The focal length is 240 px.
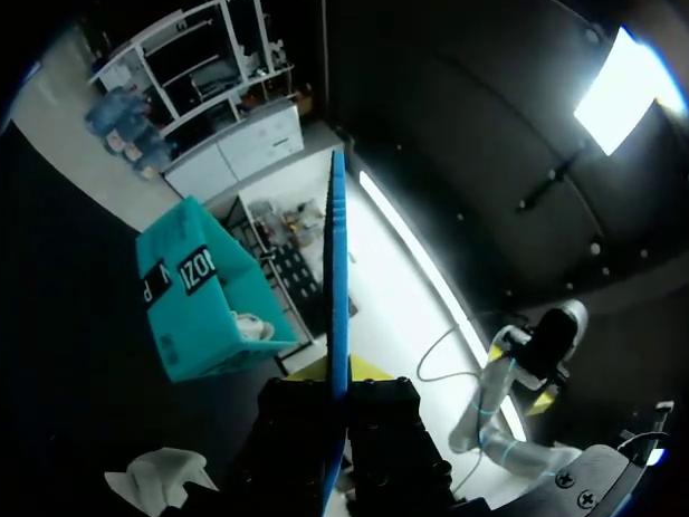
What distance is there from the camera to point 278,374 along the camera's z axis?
754mm

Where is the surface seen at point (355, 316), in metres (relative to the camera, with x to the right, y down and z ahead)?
(0.151, 0.775, 3.086)

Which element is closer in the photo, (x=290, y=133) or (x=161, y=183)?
(x=161, y=183)

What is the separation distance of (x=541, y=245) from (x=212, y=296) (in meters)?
2.82

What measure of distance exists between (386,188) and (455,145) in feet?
4.44

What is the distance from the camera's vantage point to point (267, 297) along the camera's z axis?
0.69 meters

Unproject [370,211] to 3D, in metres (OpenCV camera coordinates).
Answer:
(0.414, -0.757, 3.743)

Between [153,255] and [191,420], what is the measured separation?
28.3cm

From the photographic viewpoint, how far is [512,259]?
95.38 inches

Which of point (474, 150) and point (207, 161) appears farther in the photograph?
point (207, 161)

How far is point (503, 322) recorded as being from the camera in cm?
271.4

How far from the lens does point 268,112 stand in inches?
96.23

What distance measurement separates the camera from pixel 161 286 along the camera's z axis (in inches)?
11.61

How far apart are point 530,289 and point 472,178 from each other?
1.58 metres

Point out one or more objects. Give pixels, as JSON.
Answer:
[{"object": "insole", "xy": [337, 274]}]

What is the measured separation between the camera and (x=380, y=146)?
11.765ft

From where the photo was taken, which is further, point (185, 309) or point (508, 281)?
point (508, 281)

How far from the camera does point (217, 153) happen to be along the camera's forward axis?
244.8 cm
